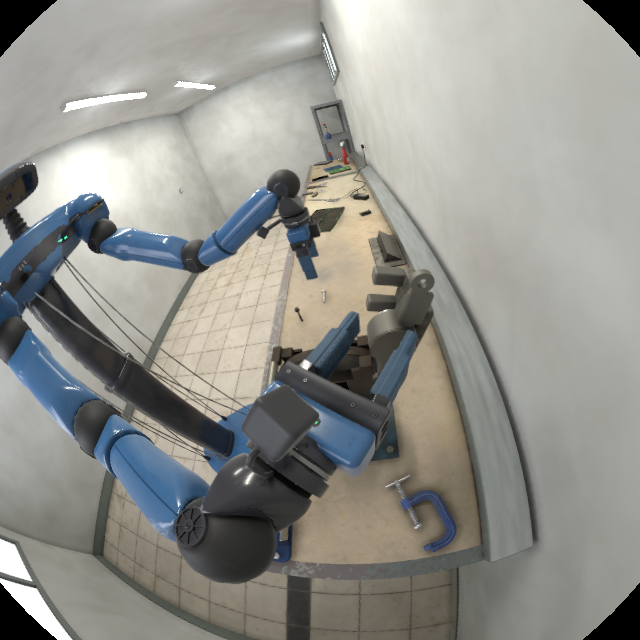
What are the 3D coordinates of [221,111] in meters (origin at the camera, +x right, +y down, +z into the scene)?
(-1.733, -3.667, 3.061)

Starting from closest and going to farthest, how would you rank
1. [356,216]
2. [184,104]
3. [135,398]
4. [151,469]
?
[151,469] → [135,398] → [356,216] → [184,104]

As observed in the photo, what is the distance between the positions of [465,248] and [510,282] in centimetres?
22.8

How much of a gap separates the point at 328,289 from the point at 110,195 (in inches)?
115.28

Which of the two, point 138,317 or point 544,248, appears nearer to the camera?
point 544,248

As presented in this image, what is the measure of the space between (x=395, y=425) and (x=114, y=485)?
8.667ft

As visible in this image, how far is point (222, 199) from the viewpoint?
172.06 inches

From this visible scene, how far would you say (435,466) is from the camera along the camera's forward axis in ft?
1.474

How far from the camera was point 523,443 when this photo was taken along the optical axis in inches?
14.22

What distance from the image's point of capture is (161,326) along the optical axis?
2.664 metres

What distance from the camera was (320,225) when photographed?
137.1 centimetres

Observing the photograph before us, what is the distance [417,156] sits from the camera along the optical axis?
730 millimetres

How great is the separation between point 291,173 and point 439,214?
525 millimetres

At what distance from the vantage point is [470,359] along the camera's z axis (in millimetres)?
552

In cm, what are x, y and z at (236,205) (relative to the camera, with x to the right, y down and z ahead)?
(-168.8, -231.4, 448.9)

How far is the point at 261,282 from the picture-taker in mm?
2832

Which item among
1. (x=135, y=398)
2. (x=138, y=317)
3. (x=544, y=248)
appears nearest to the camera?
(x=544, y=248)

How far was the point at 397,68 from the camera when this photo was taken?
1.670ft

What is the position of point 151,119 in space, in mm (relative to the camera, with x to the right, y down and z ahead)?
(-2622, -3120, 2339)

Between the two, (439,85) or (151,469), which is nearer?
(151,469)

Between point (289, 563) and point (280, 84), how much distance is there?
16.733 feet

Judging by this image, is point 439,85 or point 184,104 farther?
point 184,104

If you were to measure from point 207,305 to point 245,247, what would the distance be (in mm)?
1291
